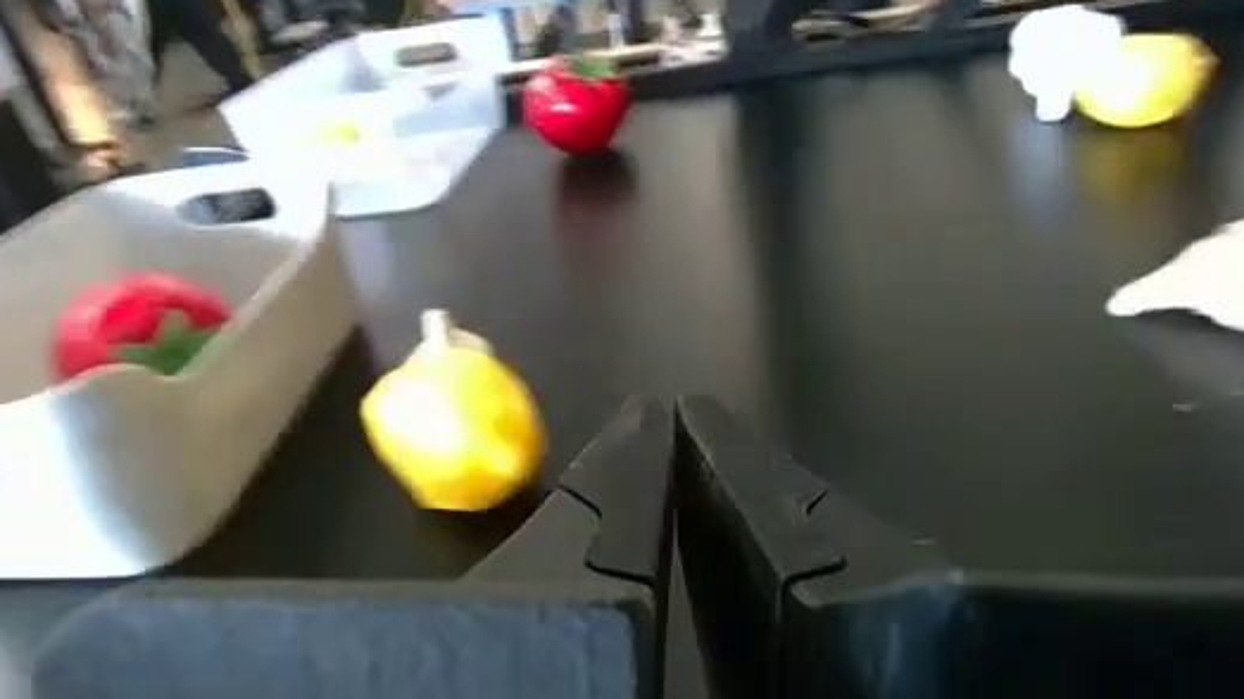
[request] how wide would u say the lemon at 453,426 is
(in meters) Answer in JSON.
[reply] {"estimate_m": 0.052}
[request] What distance is the greyish-white basket at 101,398 from the camera at? (in meters) Answer in JSON.
[reply] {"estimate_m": 0.232}
